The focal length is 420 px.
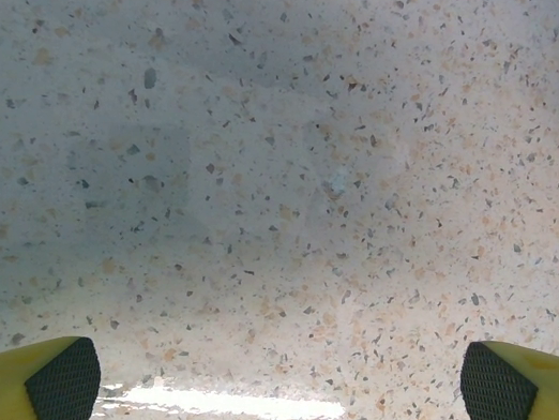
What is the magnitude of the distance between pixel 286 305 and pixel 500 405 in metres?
0.067

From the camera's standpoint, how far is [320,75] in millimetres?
129

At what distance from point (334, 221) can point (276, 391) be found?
0.190ft

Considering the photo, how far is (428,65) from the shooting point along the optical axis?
0.461 feet

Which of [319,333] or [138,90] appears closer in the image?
[138,90]

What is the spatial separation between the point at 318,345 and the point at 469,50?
114 millimetres

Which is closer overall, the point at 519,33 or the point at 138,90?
the point at 138,90

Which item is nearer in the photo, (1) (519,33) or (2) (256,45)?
(2) (256,45)

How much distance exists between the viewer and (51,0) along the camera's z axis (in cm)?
10.4

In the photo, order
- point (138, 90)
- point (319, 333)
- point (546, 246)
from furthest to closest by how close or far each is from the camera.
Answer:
point (546, 246) → point (319, 333) → point (138, 90)

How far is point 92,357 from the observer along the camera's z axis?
9.2cm

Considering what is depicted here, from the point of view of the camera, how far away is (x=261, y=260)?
0.128 metres

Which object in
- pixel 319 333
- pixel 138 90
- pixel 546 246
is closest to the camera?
pixel 138 90

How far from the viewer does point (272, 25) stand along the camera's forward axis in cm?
12.2

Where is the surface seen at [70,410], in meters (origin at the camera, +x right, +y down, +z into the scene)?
(-0.042, 0.041, 0.083)

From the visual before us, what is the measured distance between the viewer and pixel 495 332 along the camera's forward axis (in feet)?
0.530

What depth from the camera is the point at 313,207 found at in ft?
0.433

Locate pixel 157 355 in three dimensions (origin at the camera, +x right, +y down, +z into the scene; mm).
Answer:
(-35, 42, 121)

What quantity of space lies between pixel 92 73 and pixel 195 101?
0.028 metres

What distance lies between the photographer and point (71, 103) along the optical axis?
0.107m

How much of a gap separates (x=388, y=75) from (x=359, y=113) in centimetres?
1.6

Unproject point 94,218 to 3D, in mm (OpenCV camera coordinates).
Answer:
(-50, 2, 112)
